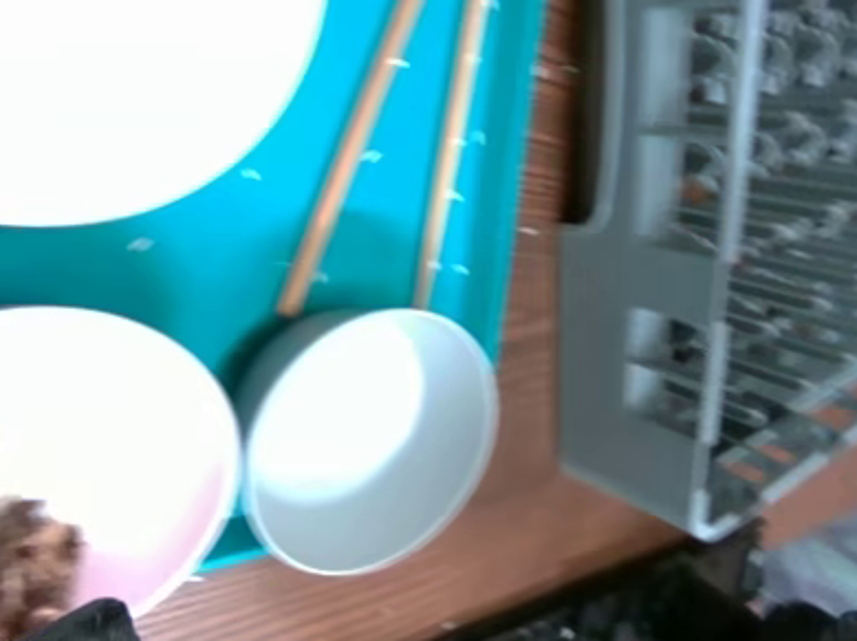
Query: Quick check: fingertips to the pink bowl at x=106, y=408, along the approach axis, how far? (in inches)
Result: 6.2 in
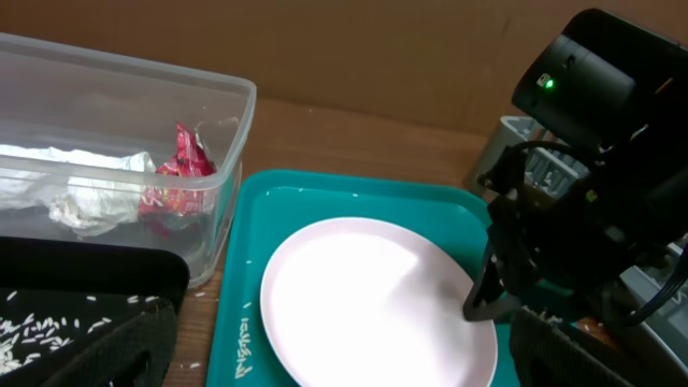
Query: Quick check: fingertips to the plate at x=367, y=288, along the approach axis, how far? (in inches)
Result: 6.4 in
